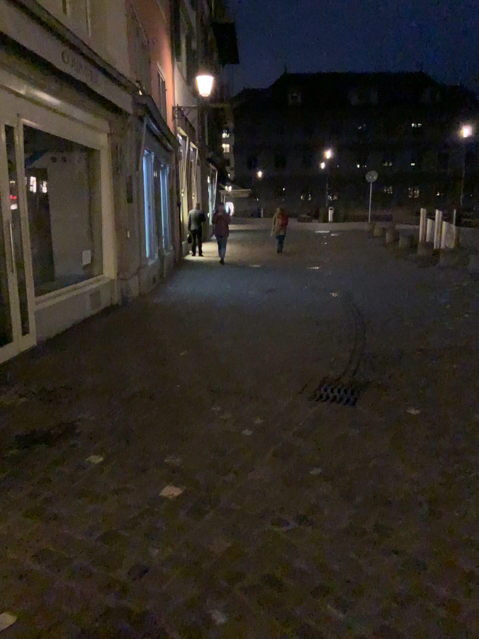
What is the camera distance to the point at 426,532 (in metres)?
2.32

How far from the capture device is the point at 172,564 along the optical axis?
2.09m

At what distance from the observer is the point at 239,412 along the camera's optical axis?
12.6ft

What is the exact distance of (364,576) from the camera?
2.02m

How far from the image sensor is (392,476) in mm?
2854

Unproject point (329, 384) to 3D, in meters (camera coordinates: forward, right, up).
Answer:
(4.51, 0.77, -0.61)

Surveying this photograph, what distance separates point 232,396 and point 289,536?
1922mm

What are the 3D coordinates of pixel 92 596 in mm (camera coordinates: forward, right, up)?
(1898, -524, -1017)

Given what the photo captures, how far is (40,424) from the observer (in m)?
3.55

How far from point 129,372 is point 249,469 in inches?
83.3

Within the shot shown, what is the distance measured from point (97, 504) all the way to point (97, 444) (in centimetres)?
72

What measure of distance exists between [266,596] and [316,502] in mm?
753

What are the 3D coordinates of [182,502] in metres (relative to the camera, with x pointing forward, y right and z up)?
(2.57, -0.27, -0.92)

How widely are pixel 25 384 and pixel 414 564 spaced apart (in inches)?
132

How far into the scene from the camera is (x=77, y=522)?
239 centimetres

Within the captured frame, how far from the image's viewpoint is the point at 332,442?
3330mm

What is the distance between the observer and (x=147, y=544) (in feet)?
7.29
